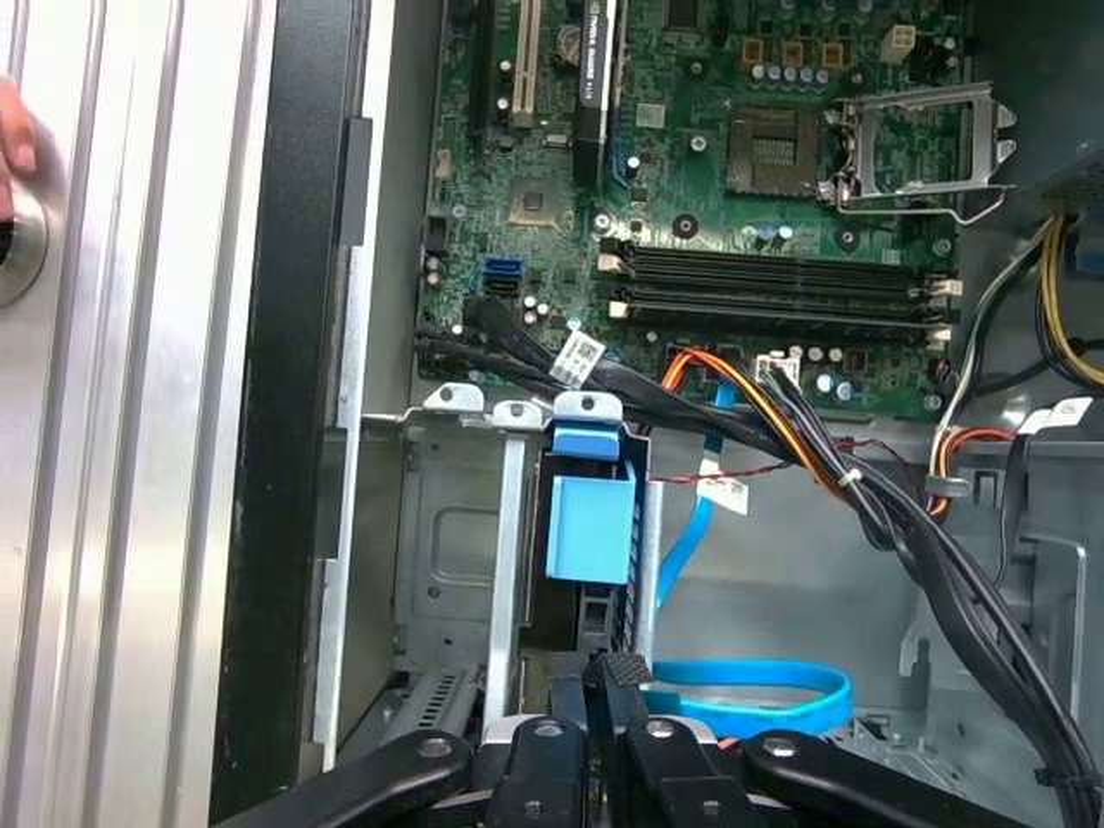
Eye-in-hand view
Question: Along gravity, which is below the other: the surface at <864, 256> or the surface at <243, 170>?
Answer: the surface at <243, 170>

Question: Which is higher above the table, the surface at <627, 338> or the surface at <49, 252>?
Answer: the surface at <627, 338>

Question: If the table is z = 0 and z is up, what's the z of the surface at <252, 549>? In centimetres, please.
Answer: 17.9 centimetres

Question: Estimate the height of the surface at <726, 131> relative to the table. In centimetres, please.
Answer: 2.0 centimetres

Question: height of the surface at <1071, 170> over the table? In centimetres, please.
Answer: 7.7 centimetres

